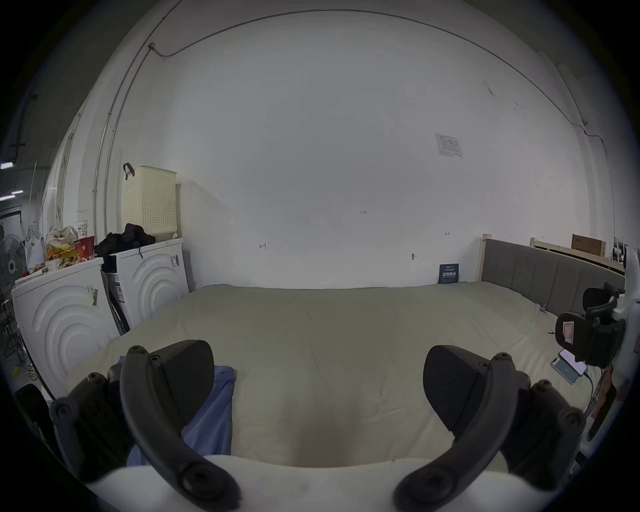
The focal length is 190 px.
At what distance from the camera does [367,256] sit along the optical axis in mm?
1161

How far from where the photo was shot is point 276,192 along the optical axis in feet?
3.69

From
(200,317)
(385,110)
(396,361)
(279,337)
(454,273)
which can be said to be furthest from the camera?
(454,273)

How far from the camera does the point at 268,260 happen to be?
120.2 cm

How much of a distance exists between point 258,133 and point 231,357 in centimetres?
127.9

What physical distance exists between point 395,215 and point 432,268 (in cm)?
44.9

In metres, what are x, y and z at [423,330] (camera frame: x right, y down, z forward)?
(0.391, 0.278, 0.615)

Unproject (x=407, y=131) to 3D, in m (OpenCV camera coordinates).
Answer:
(0.575, -0.831, 0.996)

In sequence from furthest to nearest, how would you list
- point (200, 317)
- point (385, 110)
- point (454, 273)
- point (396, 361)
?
point (454, 273) → point (385, 110) → point (200, 317) → point (396, 361)

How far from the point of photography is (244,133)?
3.463ft

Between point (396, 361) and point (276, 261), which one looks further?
point (276, 261)

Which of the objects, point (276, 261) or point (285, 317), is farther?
point (276, 261)

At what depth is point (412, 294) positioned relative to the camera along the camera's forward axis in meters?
0.98

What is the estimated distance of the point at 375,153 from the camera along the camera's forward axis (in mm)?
1043

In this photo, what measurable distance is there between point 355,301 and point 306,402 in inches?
24.76

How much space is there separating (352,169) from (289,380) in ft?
3.64

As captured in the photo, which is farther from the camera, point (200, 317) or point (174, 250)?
point (174, 250)

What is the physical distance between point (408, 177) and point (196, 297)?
1.50 metres

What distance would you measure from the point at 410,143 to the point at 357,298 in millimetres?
1048

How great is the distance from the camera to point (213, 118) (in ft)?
3.39

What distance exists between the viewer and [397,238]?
113.2 cm

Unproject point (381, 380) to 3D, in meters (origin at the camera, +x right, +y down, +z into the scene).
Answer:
(0.159, 0.324, 0.411)

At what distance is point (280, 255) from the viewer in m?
1.19
